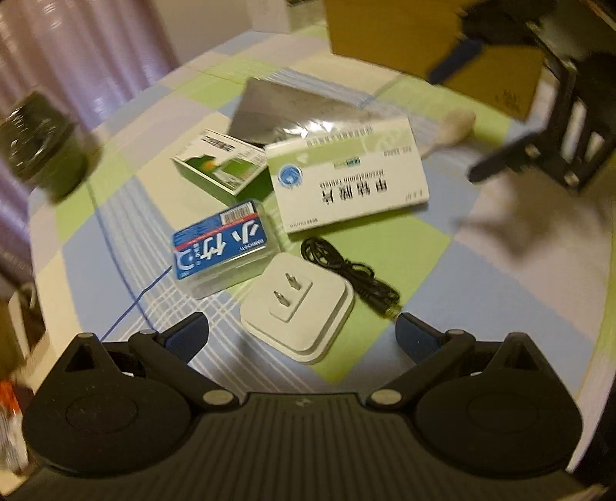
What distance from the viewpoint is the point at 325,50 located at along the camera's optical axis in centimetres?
41.6

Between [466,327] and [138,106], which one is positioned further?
[138,106]

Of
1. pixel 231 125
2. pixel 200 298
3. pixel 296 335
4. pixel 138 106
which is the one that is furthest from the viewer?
pixel 138 106

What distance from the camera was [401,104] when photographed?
0.302m

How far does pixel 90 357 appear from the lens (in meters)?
0.071

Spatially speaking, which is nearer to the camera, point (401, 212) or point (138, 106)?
point (401, 212)

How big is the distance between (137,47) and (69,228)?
3.905 ft

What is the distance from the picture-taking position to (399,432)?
0.158ft

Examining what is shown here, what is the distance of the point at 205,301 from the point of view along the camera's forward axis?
206mm

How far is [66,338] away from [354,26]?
1.737 feet

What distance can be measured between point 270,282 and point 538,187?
268 mm

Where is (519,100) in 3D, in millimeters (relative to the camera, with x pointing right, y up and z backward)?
(259, 179, -243)

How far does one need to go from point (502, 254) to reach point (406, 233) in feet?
0.269

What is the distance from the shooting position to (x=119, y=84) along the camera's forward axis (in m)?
0.976

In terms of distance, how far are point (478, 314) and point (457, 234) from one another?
0.066 meters

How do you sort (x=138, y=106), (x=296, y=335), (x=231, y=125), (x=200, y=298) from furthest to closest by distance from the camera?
(x=138, y=106) → (x=231, y=125) → (x=200, y=298) → (x=296, y=335)

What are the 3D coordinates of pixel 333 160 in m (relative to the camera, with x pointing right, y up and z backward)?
(0.020, 0.064, -0.203)

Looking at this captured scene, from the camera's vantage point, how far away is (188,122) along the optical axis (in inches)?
13.64

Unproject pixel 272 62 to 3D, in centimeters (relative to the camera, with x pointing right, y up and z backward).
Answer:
(-5.8, 31.3, -41.3)

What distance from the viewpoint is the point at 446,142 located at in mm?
255

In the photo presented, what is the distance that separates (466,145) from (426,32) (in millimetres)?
166

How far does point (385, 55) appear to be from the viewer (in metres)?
0.339

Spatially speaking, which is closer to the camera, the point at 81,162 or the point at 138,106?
the point at 81,162
